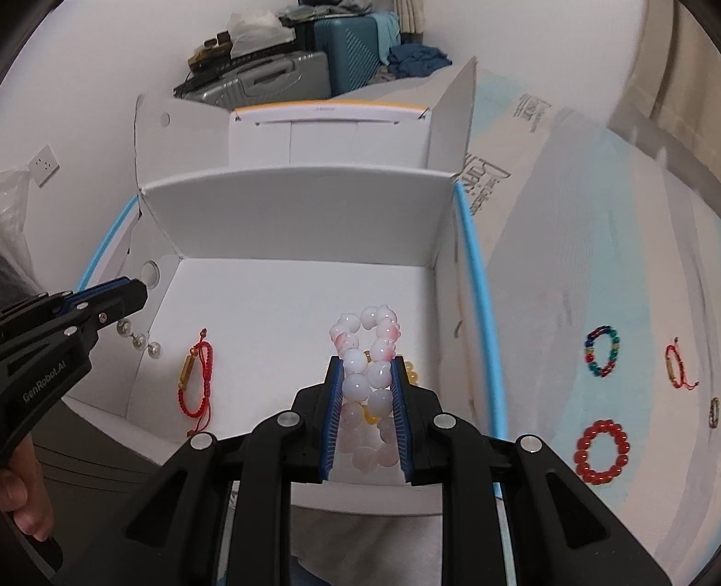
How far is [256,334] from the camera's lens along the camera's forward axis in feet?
0.883

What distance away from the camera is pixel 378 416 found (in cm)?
10.9

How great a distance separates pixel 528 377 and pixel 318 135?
1.458 ft

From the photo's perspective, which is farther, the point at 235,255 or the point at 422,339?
the point at 235,255

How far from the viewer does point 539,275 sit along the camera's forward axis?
0.992 ft

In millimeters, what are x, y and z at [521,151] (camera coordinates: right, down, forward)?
(355, -317, 501)

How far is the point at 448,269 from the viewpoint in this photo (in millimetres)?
236

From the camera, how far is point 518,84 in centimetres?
71.1

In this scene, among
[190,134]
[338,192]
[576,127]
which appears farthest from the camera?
[576,127]

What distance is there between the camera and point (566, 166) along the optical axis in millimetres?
477

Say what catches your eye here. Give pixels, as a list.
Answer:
- multicoloured bead bracelet (603, 351)
- white-and-pink bead bracelet (364, 360)
- small ring (714, 411)
- red cord bracelet (195, 377)
- red bead bracelet (601, 451)

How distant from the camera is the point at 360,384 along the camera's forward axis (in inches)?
4.55

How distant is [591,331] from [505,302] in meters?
0.124

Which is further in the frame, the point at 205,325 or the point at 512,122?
the point at 512,122

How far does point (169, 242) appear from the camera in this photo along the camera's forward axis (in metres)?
0.301

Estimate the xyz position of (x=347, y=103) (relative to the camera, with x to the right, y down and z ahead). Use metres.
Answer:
(-0.023, -0.302, 0.383)

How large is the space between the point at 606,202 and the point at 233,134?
0.748m

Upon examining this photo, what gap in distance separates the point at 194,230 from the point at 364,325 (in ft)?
0.867
